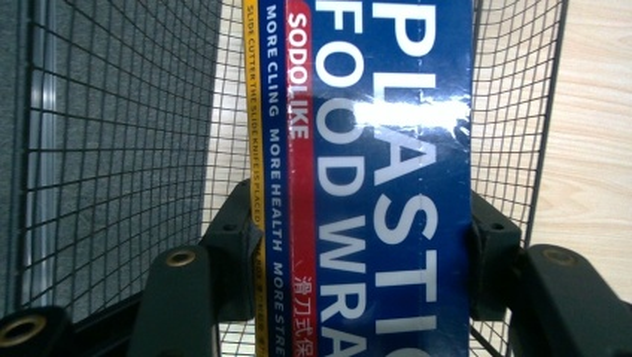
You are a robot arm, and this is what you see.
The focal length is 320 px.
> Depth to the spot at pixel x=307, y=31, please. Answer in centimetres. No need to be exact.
7cm.
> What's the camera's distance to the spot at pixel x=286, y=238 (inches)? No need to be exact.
3in.
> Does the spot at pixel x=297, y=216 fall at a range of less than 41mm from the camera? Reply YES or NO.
NO.
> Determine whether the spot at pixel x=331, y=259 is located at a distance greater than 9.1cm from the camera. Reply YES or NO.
NO.
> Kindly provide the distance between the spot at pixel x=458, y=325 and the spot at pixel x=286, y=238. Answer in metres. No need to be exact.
0.04m.
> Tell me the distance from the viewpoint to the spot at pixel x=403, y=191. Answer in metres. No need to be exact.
0.07m.
